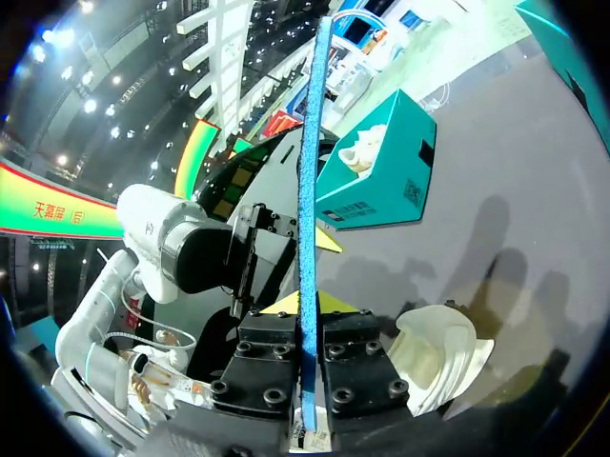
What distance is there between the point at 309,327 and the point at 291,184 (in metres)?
2.666

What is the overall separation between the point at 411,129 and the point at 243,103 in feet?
26.960

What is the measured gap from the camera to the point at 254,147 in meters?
2.588

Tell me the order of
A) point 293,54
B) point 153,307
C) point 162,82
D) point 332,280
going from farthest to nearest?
point 293,54, point 162,82, point 153,307, point 332,280

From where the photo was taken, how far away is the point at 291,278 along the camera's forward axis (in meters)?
0.847

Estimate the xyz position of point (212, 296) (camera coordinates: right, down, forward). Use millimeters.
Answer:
(-1229, 976, 2206)

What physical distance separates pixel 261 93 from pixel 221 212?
6758 mm

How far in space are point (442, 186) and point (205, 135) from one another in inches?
286.92

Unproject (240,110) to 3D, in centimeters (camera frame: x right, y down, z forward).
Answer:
(-267.1, -421.2, 672.0)

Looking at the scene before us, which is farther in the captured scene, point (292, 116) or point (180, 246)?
point (292, 116)

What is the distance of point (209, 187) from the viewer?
236.7cm

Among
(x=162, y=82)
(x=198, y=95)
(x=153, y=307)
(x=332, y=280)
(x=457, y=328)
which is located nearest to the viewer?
(x=457, y=328)

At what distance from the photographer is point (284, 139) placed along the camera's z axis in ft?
8.913

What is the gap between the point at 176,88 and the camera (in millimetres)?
4223

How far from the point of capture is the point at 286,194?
2.643m

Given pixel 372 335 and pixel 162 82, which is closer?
pixel 372 335

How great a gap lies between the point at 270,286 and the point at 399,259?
7.842 ft

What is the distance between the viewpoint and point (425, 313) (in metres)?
0.136

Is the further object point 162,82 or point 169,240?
point 162,82

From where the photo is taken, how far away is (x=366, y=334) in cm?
7.2

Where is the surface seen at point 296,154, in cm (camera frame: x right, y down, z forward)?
(-17.8, -91.1, 274.6)

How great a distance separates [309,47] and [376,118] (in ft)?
29.390

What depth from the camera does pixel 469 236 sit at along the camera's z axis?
22.4 cm
